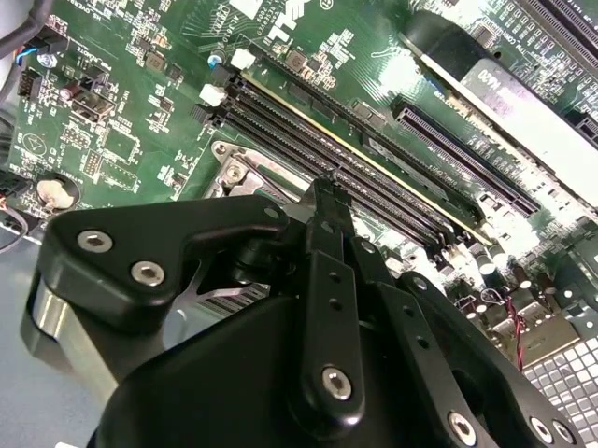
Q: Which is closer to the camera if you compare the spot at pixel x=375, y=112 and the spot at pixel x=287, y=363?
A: The spot at pixel x=287, y=363.
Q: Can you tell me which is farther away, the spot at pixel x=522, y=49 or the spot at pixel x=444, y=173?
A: The spot at pixel x=444, y=173.
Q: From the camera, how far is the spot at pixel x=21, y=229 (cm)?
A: 22.0 cm.
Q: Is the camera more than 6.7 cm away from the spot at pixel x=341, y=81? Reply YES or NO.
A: YES.
